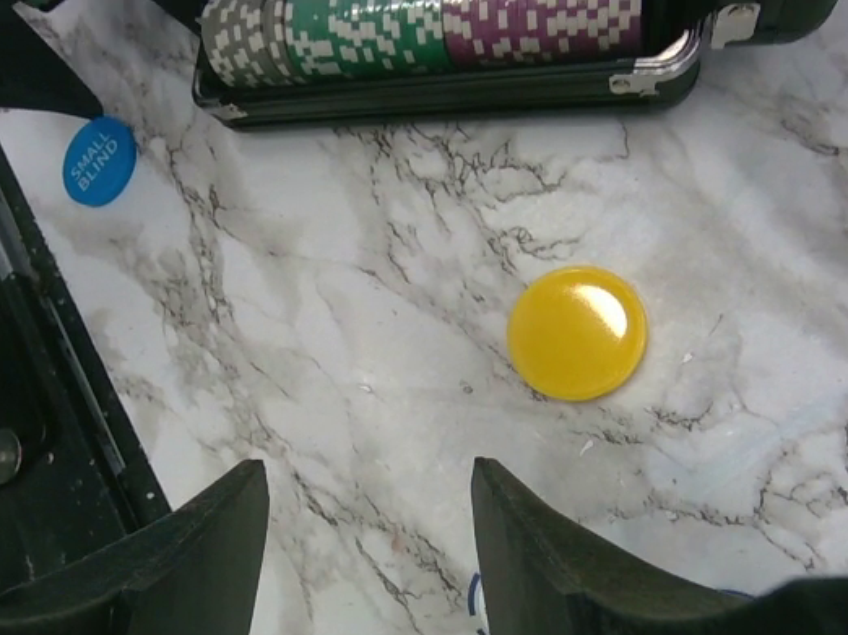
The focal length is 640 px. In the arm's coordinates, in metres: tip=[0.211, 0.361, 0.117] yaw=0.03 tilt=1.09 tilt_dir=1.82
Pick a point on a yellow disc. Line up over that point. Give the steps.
Yellow disc: pixel (575, 336)
Going straight down, the gripper lands at: (487, 483)
Gap right in the image ≈ 0.038 m
Gap up in the image ≈ 0.052 m
Image right, in the arm's axes = (cos(yaw), sin(yaw)) = (cos(0.03), sin(0.03)) = (1.000, 0.030)
Image up, in the arm's axes = (-sin(yaw), cos(yaw)) = (-0.030, 1.000)
Move = gap right * image right + gap up * image up = 0.038 * (1.000, 0.030) + 0.052 * (-0.030, 1.000) = (0.036, 0.053) m
New position = tip + move = (0.211, 0.361) + (0.036, 0.053) = (0.247, 0.414) m
Length of the move = sqrt(0.036^2 + 0.053^2) = 0.064 m
Lined up before moving (within 0.02 m)? 0.064 >= 0.02, so no
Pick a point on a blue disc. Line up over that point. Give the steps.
Blue disc: pixel (103, 151)
Going straight down, the gripper lands at: (487, 483)
Gap right in the image ≈ -0.206 m
Gap up in the image ≈ 0.185 m
Image right, in the arm's axes = (cos(yaw), sin(yaw)) = (cos(0.03), sin(0.03)) = (1.000, 0.030)
Image up, in the arm's axes = (-sin(yaw), cos(yaw)) = (-0.030, 1.000)
Move = gap right * image right + gap up * image up = -0.206 * (1.000, 0.030) + 0.185 * (-0.030, 1.000) = (-0.212, 0.179) m
New position = tip + move = (0.211, 0.361) + (-0.212, 0.179) = (-0.001, 0.540) m
Length of the move = sqrt((-0.212)^2 + 0.179^2) = 0.277 m
Lined up before moving (within 0.02 m)? 0.277 >= 0.02, so no
